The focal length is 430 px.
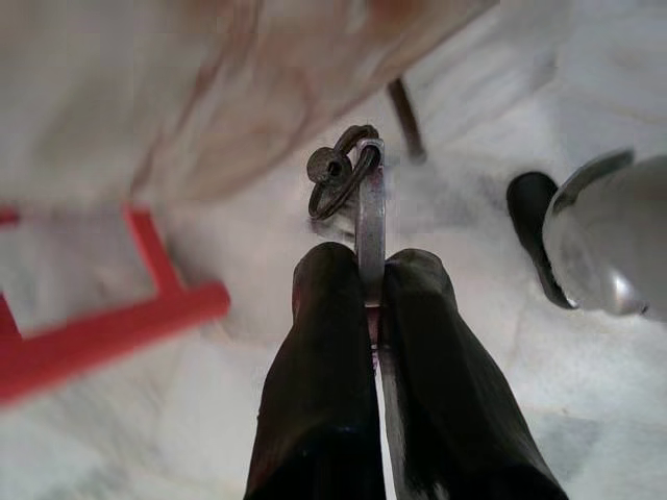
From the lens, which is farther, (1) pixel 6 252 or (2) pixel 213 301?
(1) pixel 6 252

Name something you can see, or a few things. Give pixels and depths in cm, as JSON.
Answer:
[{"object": "flat silver key", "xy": [372, 214], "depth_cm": 8.6}]

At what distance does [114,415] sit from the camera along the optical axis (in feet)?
2.748

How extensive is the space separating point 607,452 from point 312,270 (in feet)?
2.412

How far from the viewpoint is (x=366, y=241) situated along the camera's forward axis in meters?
0.086

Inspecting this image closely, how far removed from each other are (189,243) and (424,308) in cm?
72.9

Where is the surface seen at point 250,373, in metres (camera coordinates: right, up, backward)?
(-0.152, -0.221, -0.740)

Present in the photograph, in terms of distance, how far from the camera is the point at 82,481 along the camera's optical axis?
2.885ft

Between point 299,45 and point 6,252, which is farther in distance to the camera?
point 6,252

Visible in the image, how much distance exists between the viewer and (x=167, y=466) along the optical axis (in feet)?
2.700

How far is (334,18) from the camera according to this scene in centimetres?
22.4

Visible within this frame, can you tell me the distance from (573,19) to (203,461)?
94.2cm

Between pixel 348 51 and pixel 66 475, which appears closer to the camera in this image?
pixel 348 51

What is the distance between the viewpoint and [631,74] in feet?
1.789

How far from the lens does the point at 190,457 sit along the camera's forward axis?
31.77 inches

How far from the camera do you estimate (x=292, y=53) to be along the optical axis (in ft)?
0.769

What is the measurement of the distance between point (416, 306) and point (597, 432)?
0.709 m

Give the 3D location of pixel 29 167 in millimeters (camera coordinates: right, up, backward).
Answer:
(-144, 38, -196)
